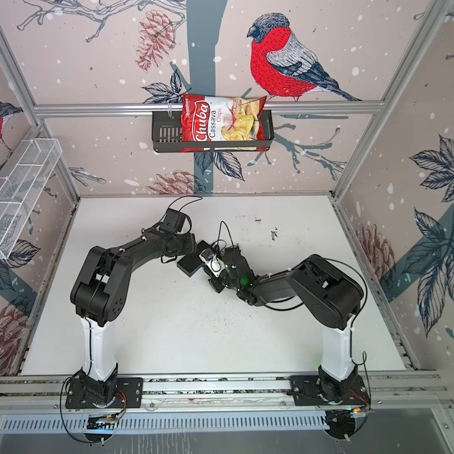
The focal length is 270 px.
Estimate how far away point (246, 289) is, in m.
0.764
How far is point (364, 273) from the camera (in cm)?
100.6
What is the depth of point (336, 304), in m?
0.512
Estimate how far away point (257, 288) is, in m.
0.720
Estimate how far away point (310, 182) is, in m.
1.243
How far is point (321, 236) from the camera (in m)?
1.100
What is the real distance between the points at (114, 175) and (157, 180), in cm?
19.3
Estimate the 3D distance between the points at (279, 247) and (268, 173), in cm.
35.3
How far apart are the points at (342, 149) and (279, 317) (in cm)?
72.1
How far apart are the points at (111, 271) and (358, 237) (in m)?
1.033
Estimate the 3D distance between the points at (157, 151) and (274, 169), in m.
0.548
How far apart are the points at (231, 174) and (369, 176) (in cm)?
53.6
